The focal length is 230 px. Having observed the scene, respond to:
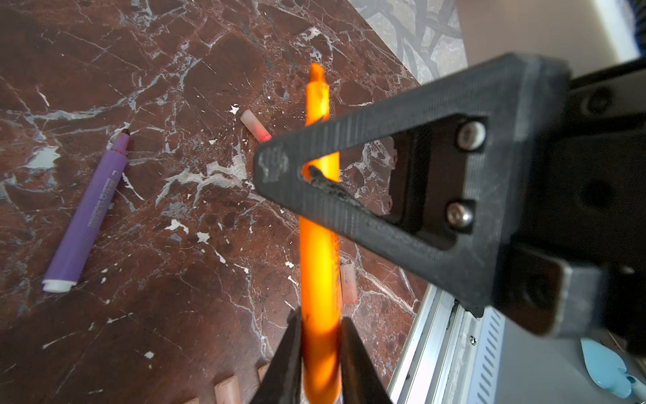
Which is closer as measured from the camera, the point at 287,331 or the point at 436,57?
the point at 287,331

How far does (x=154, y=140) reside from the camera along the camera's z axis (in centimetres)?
21.1

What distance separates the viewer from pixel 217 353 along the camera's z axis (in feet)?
0.57

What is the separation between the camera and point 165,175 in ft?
0.67

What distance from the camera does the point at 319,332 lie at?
81mm

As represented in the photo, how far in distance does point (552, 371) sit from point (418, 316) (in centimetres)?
25.4

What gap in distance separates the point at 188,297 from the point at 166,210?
0.07 m

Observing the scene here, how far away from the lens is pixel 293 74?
0.33m

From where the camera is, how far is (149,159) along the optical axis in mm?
203

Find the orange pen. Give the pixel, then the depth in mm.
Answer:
(320, 266), 82 mm

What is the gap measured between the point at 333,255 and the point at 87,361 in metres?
0.18

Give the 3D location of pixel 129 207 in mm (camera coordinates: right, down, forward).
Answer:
(-156, 5, 183)

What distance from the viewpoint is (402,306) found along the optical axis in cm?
26.4

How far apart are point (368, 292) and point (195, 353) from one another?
0.550 feet

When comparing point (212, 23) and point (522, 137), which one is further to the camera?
point (212, 23)

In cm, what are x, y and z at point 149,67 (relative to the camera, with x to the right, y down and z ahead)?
(-18.0, -13.0, 23.6)

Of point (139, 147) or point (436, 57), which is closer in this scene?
point (139, 147)

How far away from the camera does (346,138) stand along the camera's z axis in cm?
7.0
